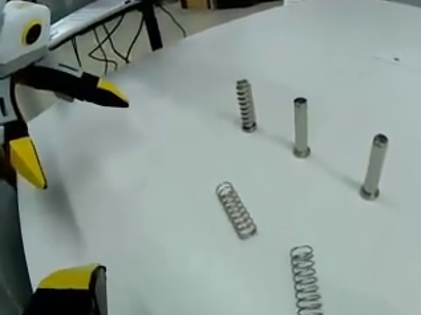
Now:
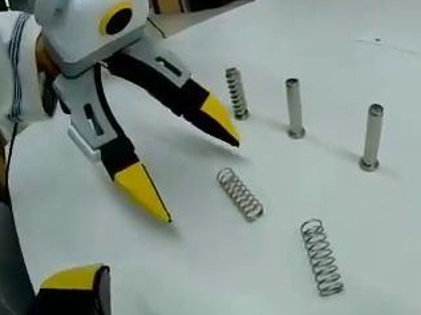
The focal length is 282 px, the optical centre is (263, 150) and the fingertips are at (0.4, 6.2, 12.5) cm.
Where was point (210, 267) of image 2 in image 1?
[201, 279]
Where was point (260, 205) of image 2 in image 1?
[254, 224]
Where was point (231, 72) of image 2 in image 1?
[242, 84]
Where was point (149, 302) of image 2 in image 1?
[146, 302]
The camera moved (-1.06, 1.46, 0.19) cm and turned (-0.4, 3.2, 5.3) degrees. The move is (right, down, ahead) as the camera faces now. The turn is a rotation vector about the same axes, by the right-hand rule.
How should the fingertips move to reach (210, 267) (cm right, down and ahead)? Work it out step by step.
In image 1: (201, 279)
Lens distortion: too large to triangulate
Estimated depth ≈ 17.9 cm
Right of the camera ≈ -3.6 cm
Down from the camera ≈ 8.0 cm
Offset = (right, down, depth) - fingertips = (-3.6, 8.0, 17.9) - (0.4, 6.2, 12.5) = (-4.0, 1.8, 5.4) cm
Between the fingers? no
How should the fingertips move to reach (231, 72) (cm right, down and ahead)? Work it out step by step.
In image 1: (242, 84)
Lens distortion: too large to triangulate
Estimated depth ≈ 27.2 cm
Right of the camera ≈ -3.2 cm
Down from the camera ≈ -7.8 cm
Offset = (right, down, depth) - fingertips = (-3.2, -7.8, 27.2) - (0.4, 6.2, 12.5) = (-3.6, -14.0, 14.7) cm
Between the fingers? no
